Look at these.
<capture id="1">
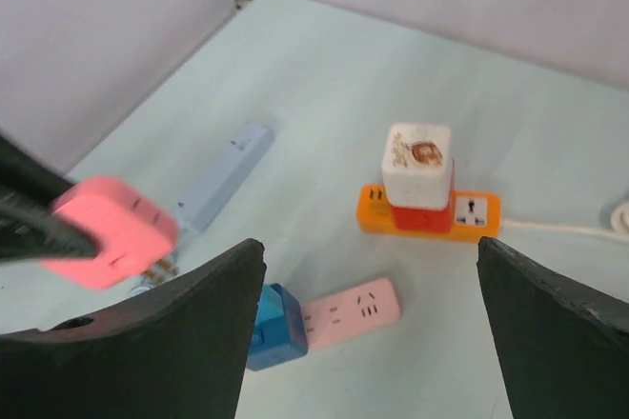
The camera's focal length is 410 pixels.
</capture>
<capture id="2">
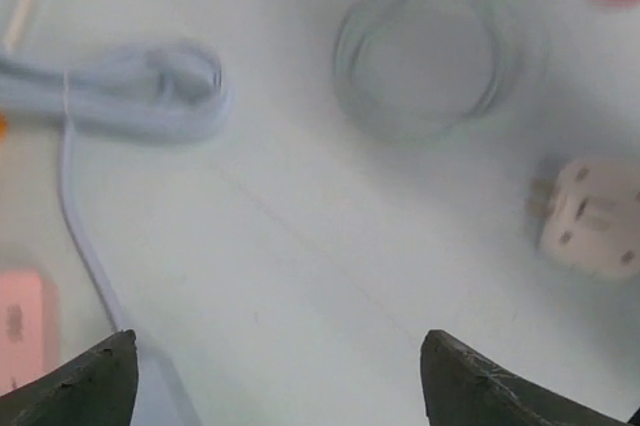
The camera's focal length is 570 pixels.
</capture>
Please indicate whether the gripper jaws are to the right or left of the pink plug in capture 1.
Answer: right
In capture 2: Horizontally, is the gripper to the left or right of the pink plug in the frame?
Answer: right
